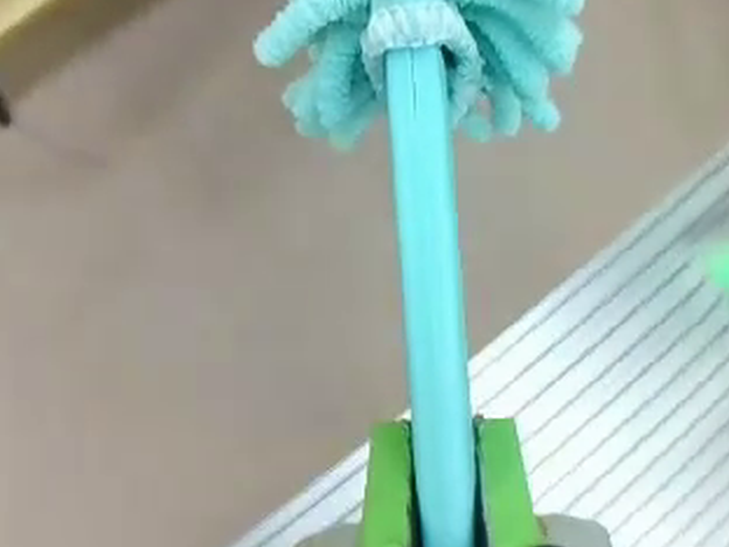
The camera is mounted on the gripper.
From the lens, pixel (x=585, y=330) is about ninety centimetres away.
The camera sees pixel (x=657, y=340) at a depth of ninety-one centimetres.
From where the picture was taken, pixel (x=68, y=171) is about sixty-eight centimetres away.
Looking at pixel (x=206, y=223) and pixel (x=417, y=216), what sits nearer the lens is pixel (x=417, y=216).
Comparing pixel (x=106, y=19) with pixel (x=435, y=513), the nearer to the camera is pixel (x=435, y=513).
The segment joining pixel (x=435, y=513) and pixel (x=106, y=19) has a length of sixty-six centimetres.
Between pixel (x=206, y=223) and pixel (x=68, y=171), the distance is thirteen centimetres.
